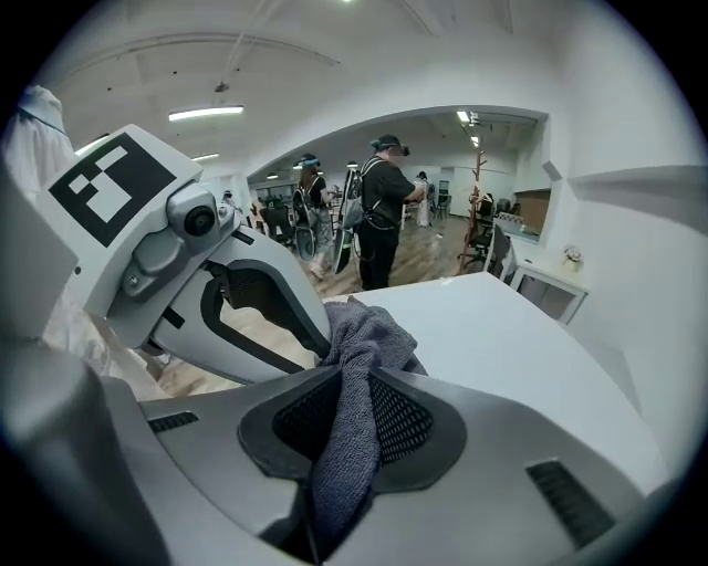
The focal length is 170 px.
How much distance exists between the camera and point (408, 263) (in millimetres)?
2559

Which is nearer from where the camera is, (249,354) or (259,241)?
(249,354)

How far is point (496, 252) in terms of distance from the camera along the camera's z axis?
5.684ft

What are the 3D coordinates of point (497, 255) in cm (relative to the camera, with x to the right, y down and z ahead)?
(178.4, -37.0, 171.5)

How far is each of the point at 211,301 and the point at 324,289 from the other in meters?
1.978

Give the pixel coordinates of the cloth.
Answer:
(360,332)

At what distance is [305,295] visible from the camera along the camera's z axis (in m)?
0.121

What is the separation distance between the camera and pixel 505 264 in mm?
1482

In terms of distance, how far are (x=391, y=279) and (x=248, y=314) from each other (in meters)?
1.801

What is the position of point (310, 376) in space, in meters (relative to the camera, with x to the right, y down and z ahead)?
(-0.027, 0.054, 0.091)

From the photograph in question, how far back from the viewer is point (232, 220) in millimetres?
99

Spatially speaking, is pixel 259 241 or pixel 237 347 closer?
pixel 237 347

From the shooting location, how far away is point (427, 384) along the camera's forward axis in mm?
76

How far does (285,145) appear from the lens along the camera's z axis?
2.833 metres

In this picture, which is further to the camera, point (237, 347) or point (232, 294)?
point (232, 294)

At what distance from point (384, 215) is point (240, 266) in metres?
1.285

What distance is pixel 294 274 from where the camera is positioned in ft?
0.397

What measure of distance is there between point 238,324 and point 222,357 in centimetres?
191.1
